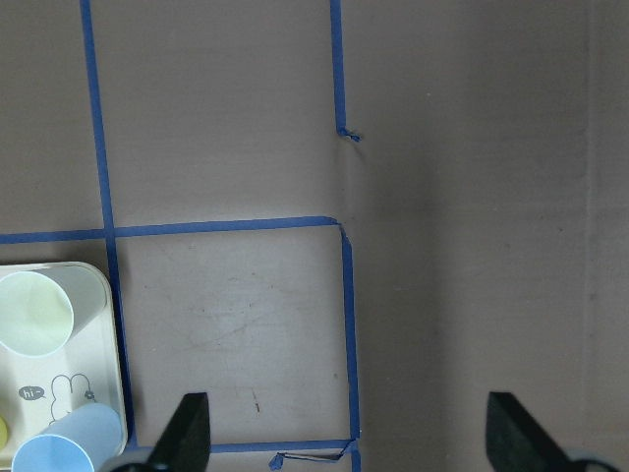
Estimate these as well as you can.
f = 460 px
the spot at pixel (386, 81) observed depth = 0.438 meters.
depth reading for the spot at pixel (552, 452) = 0.111 meters.
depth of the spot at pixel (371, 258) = 0.460 meters.
